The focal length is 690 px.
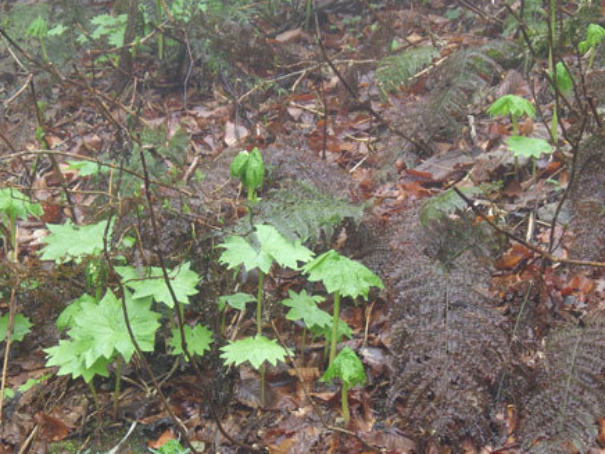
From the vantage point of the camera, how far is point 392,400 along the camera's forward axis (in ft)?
8.09

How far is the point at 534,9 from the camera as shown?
4.54 m

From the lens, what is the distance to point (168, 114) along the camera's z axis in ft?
16.9

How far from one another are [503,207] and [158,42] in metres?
3.00

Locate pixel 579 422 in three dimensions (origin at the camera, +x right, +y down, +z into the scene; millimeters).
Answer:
(940, 665, 2371)

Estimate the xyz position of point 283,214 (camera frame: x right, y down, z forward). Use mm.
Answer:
(-78, -51, 2827)

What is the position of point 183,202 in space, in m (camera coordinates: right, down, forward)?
(-0.54, -0.11, 3.12)

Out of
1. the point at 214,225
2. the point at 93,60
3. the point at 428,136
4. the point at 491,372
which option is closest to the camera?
the point at 491,372

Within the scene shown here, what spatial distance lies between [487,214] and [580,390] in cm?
131

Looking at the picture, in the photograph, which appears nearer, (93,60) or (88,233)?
(88,233)

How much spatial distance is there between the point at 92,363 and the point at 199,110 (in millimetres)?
3148

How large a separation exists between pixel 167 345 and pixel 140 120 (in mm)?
1859

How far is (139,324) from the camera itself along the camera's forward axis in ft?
8.40

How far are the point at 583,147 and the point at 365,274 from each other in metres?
1.49

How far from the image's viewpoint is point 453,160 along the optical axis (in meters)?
4.10

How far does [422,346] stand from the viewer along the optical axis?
2.50 m

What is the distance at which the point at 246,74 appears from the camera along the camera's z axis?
5095 millimetres

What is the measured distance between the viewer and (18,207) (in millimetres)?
3090

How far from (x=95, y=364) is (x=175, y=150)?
1422 millimetres

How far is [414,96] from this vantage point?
4491 millimetres

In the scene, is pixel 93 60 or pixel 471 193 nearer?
pixel 471 193

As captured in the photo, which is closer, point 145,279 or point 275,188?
point 145,279

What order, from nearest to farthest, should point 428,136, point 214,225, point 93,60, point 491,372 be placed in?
point 491,372 → point 214,225 → point 428,136 → point 93,60
